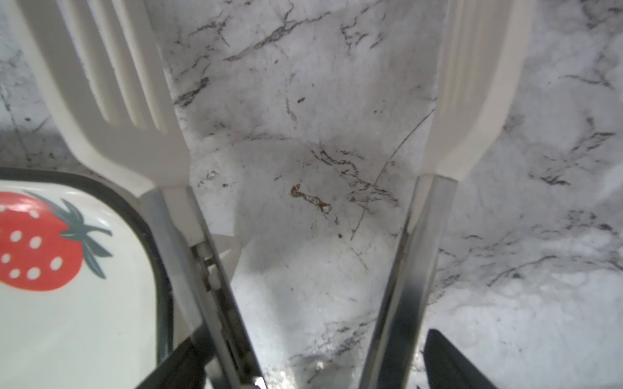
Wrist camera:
Is the spot at pixel (584, 142) nearer to the camera than the white strawberry-print tray near (55, 357), or the other way round? The spot at pixel (584, 142)
Give me the range from the camera to the spot at pixel (312, 86). [meters] 0.111 m
camera to the spot at pixel (542, 56) distance pls
[meters] 0.103 m
